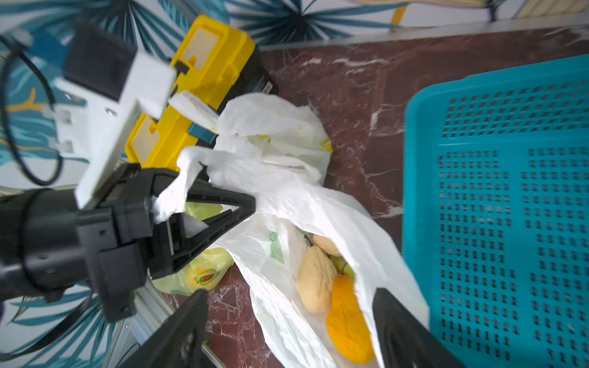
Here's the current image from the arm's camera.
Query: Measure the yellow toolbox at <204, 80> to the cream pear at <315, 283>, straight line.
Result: about 37.7 cm
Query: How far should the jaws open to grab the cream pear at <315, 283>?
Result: about 4.6 cm
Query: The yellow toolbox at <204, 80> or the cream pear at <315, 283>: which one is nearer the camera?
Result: the cream pear
